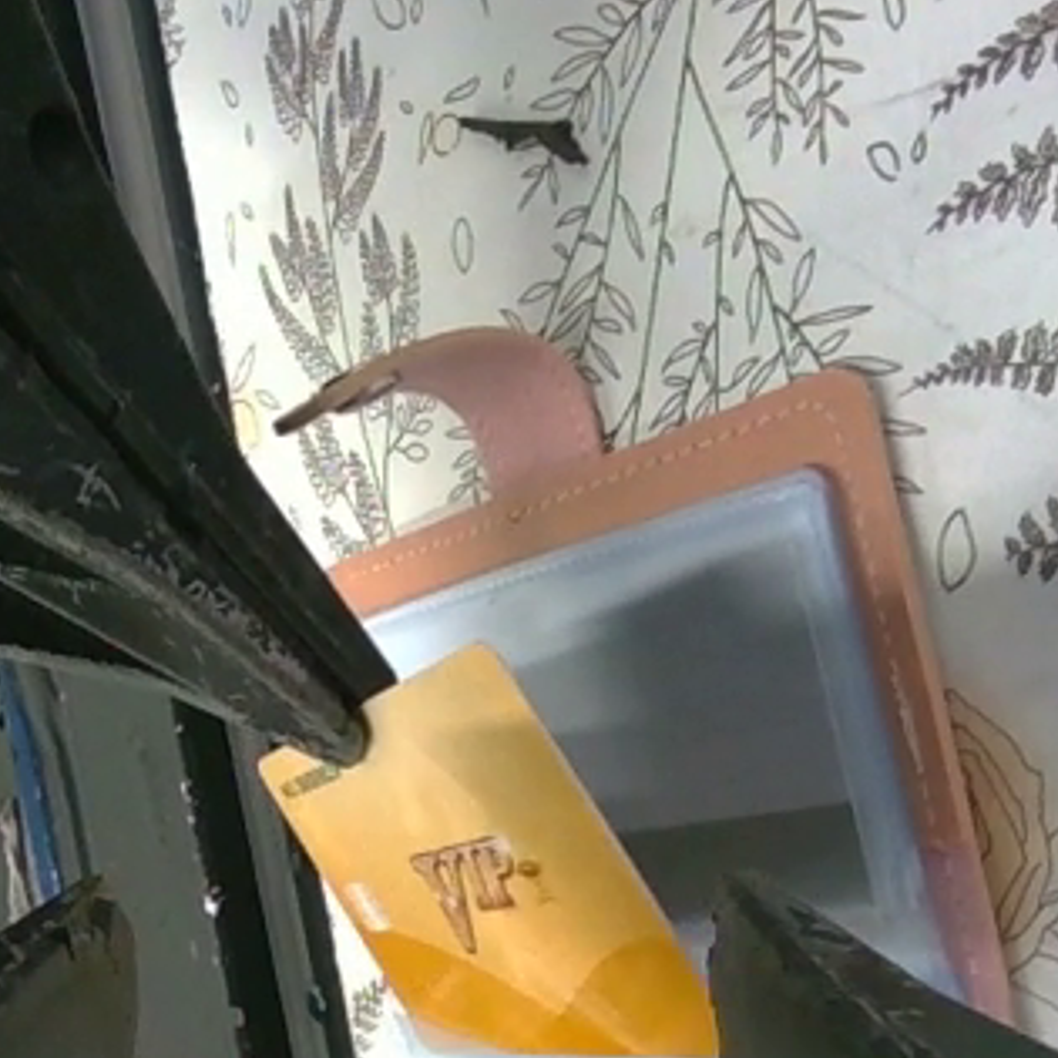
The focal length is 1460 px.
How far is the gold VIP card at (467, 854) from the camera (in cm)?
18.4
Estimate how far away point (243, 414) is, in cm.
25.9
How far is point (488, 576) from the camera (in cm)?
21.7
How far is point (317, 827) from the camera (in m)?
0.208
